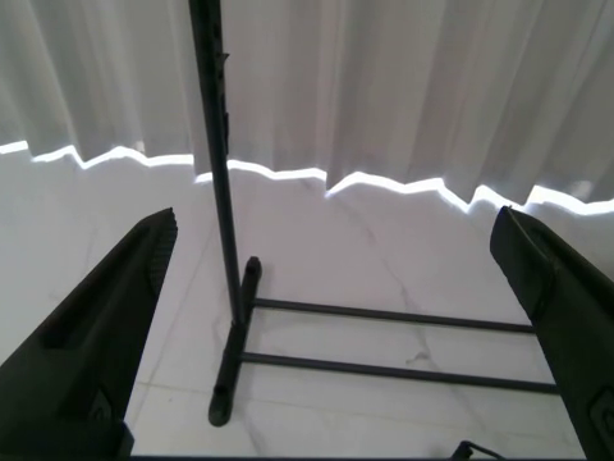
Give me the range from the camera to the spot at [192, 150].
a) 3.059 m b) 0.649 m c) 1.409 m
c

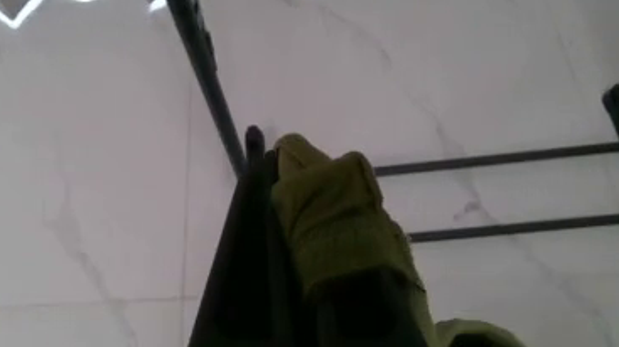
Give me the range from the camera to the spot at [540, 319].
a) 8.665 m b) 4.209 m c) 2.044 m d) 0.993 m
d

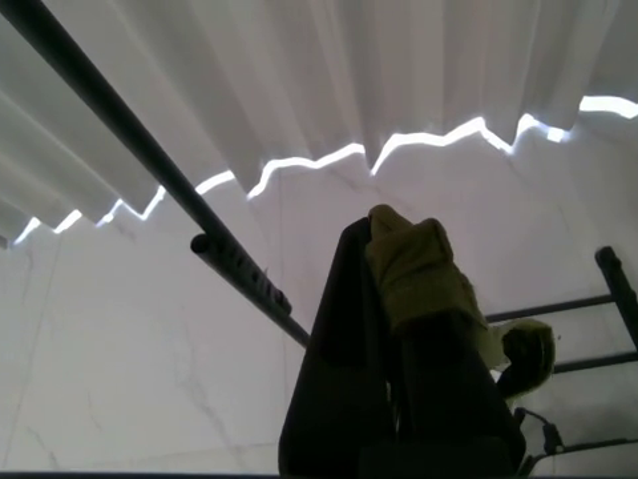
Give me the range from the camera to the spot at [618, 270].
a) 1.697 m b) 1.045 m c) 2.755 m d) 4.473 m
b

